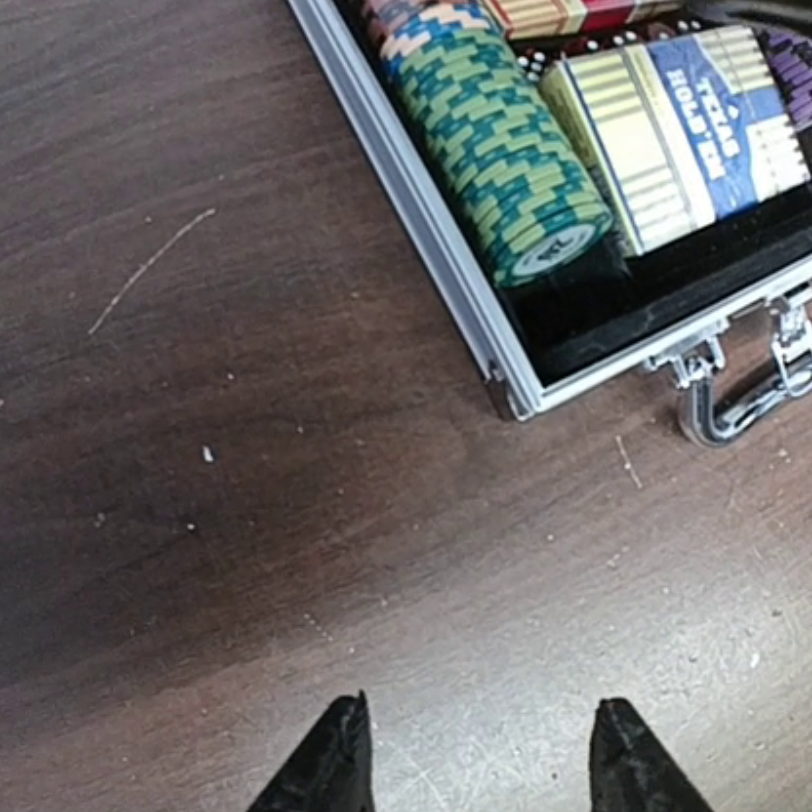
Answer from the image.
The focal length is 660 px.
Right now, the case handle is 177 millimeters from the gripper tips.
